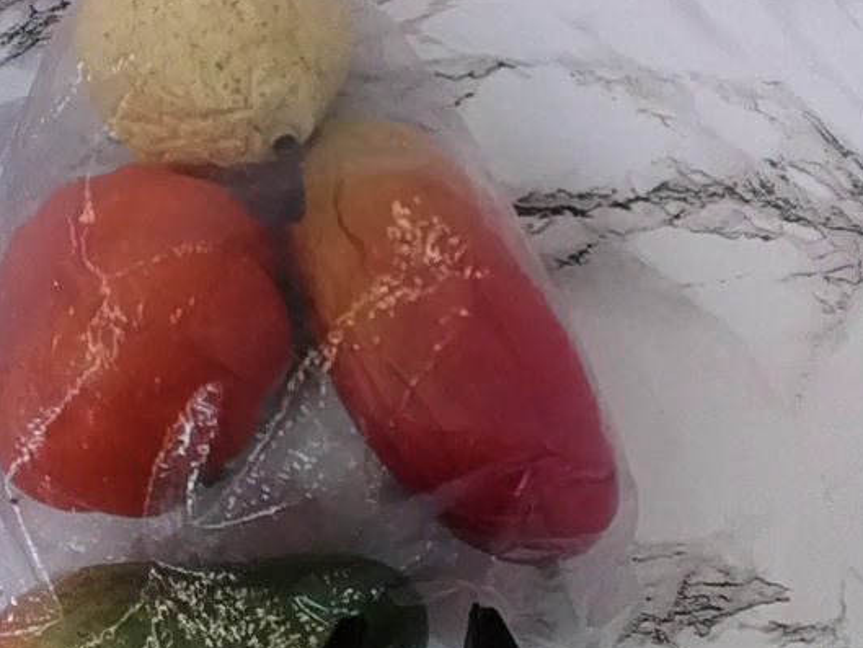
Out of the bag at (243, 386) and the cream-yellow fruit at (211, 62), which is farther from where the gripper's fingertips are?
cream-yellow fruit
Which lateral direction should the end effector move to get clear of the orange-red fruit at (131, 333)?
right
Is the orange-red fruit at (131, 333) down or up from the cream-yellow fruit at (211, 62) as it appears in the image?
down
